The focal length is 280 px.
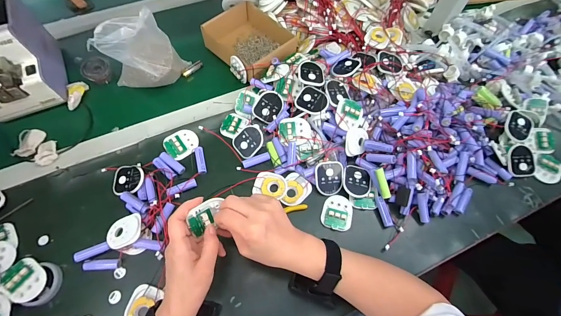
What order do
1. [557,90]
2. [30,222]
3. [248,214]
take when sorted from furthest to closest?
[557,90]
[30,222]
[248,214]

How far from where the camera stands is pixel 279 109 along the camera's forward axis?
51.4 cm

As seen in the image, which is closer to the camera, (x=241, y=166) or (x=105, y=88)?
(x=241, y=166)

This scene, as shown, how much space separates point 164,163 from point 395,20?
0.57 m

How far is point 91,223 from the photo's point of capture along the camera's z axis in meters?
0.46

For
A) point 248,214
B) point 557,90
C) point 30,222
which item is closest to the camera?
point 248,214

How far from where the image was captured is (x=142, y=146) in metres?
0.51

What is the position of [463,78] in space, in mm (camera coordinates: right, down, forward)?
(377, -163, 571)

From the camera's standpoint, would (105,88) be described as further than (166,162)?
Yes

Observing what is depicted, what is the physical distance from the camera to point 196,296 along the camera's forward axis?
0.33m

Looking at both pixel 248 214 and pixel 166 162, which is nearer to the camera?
pixel 248 214

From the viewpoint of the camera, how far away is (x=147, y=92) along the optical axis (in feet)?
2.06

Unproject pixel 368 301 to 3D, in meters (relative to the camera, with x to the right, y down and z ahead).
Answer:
(0.115, 0.188, 0.365)

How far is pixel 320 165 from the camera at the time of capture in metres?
0.47

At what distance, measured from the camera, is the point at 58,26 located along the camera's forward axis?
0.60m

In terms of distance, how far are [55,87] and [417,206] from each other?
2.232 ft

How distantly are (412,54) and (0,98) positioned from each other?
0.77m

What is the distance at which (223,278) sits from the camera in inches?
16.49

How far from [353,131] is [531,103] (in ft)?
1.13

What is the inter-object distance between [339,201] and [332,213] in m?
0.03

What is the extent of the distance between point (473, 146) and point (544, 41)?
35.1 centimetres

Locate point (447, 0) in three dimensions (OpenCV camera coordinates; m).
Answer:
(0.345, -0.325, 0.573)

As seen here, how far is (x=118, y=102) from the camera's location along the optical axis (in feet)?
2.00
